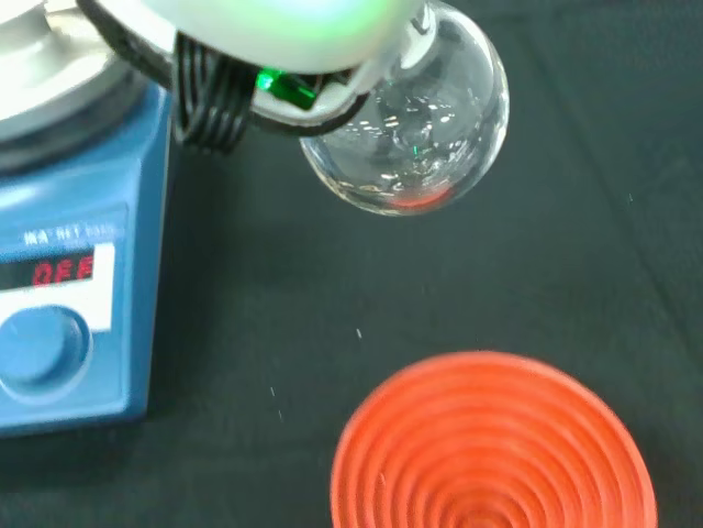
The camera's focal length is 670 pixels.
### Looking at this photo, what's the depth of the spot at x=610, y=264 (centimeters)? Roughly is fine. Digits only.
33

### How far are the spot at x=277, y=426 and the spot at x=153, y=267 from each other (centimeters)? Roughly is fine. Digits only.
9

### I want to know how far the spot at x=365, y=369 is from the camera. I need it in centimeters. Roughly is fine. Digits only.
30

